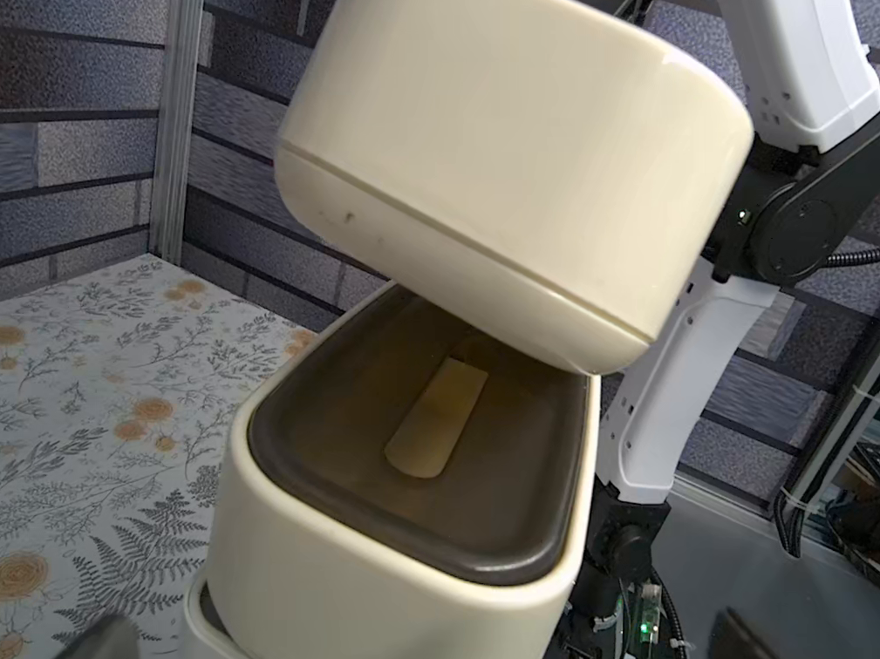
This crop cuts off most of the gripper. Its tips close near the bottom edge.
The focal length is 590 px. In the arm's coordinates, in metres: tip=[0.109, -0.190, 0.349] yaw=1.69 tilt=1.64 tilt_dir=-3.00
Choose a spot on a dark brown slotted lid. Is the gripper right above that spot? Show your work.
Dark brown slotted lid: pixel (480, 521)
Where the gripper would land: below the image
Gap right in the image: about 0.026 m
Gap up in the image: about 0.067 m
Image right, in the arm's axes = (cos(yaw), sin(yaw)) = (cos(1.69), sin(1.69)) = (-0.119, 0.993)
Image up, in the arm's axes = (-sin(yaw), cos(yaw)) = (-0.993, -0.119)
Move = gap right * image right + gap up * image up = 0.026 * (-0.119, 0.993) + 0.067 * (-0.993, -0.119) = (-0.070, 0.018) m
New position = tip + move = (0.109, -0.190) + (-0.070, 0.018) = (0.039, -0.172) m
Distance to move = sqrt((-0.070)^2 + 0.018^2) = 0.072 m
Lined up (within 0.02 m)? 0.072 >= 0.02, so no
